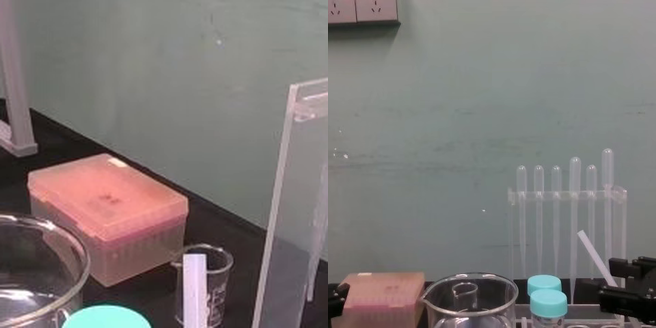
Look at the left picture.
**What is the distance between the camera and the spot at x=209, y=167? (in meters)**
Approximately 0.984 meters.

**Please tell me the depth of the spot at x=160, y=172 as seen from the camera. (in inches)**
Approximately 42.8 inches.

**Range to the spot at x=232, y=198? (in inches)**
Approximately 37.6 inches.

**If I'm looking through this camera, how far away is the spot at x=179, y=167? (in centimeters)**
Approximately 104.6 centimeters.

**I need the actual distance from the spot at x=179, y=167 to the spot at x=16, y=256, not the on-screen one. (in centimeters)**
Approximately 75.4 centimeters.

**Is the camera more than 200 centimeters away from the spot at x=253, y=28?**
No.

